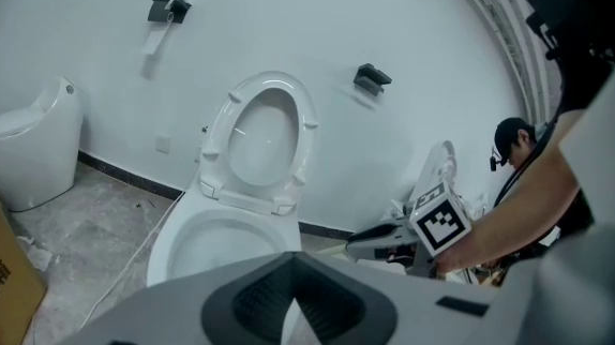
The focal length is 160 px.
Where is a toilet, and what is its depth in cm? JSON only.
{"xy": [236, 212], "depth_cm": 49.3}
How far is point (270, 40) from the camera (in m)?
0.66
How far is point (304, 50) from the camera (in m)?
0.71
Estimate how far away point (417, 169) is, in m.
1.09
